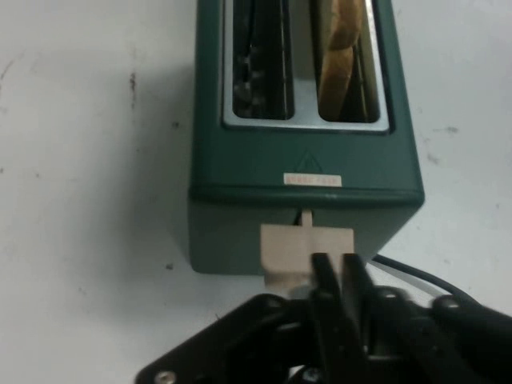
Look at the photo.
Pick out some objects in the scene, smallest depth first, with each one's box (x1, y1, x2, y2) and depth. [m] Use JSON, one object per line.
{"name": "green toaster", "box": [188, 0, 424, 274], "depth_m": 0.258}
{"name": "bread slice", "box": [312, 0, 365, 121], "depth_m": 0.259}

